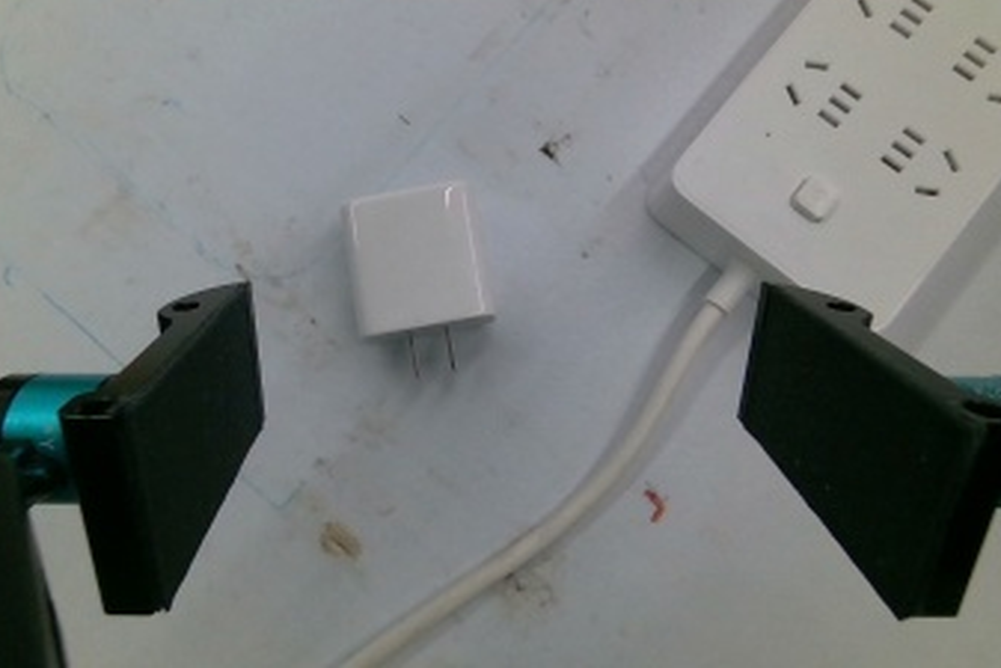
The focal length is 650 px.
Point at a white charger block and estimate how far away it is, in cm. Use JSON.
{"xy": [411, 230], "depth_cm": 21.9}
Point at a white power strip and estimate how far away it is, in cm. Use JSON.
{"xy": [842, 170], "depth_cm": 21.4}
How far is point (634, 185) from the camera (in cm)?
24.6
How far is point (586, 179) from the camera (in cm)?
24.7
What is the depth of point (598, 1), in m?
0.257
